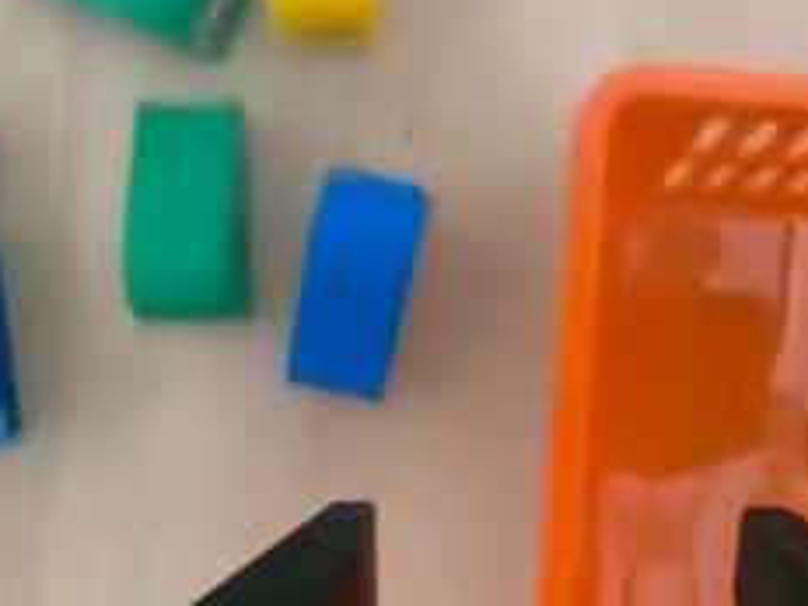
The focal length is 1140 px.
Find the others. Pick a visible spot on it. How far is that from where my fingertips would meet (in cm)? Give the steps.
Where the fingertips would meet: pixel (572, 563), depth ≈ 10.9 cm
Others: pixel (183, 208), depth ≈ 18.7 cm
Forward = object depth − fingertip depth = 18.7 − 10.9 = 7.8 cm
Right of the fingertips ≈ -5.6 cm
Down from the fingertips ≈ -4.5 cm
Straight-line distance = √(forward² + right² + down²) = √(7.8² + (-5.6)² + (-4.5)²) = 10.6 cm
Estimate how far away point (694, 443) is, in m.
0.21
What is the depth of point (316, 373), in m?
0.20
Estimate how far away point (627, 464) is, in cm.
21.1
